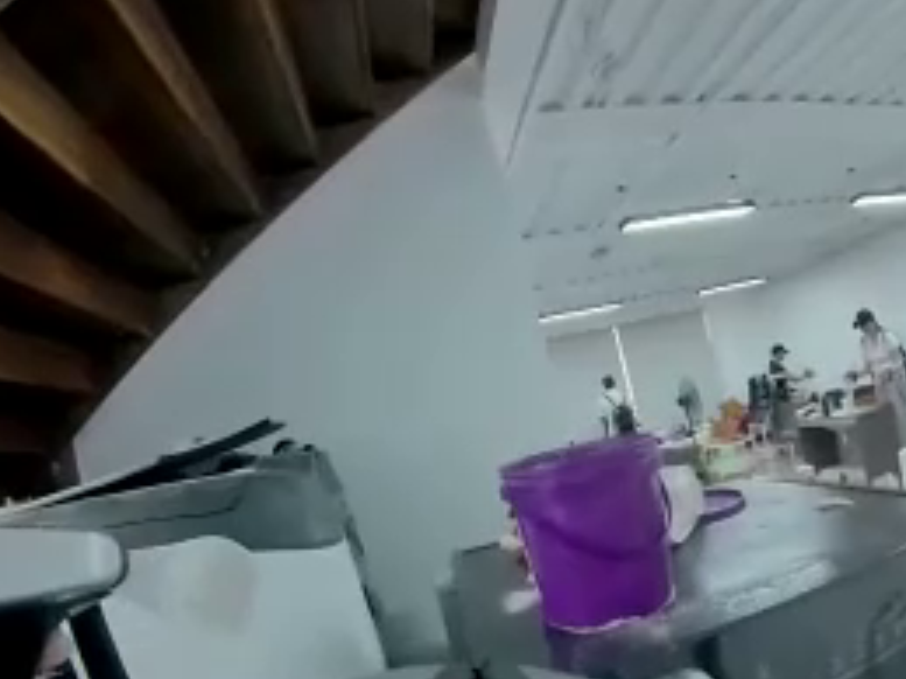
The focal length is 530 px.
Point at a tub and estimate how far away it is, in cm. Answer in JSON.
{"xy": [596, 530], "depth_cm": 46.6}
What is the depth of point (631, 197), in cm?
376.5
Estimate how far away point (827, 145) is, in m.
3.262
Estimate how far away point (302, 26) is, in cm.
124.4
